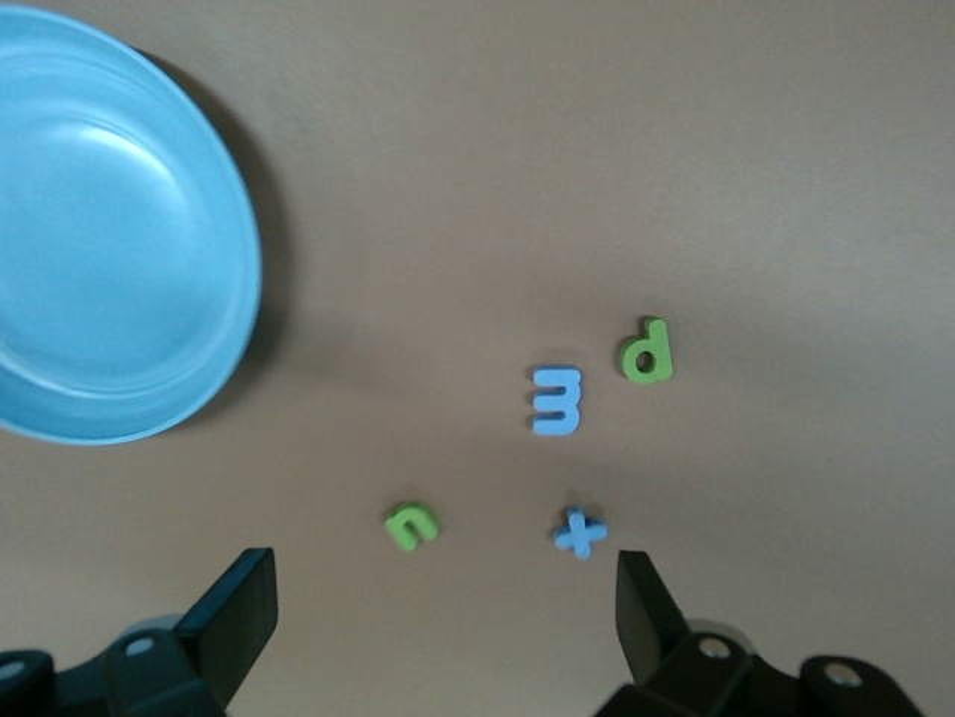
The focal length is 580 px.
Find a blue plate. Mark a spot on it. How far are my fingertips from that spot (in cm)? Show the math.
Where the fingertips would meet: pixel (445, 583), depth ≈ 16.4 cm
Blue plate: pixel (130, 265), depth ≈ 29.0 cm
Ahead = object depth - fingertip depth = 29.0 - 16.4 = 12.6 cm
Right of the fingertips ≈ -16.7 cm
Down from the fingertips ≈ -11.3 cm
Total distance = √(ahead² + right² + down²) = √(12.6² + (-16.7)² + (-11.3)²) = 23.8 cm
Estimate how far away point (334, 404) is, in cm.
31.3
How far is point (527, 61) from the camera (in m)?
0.265
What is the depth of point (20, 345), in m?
0.302
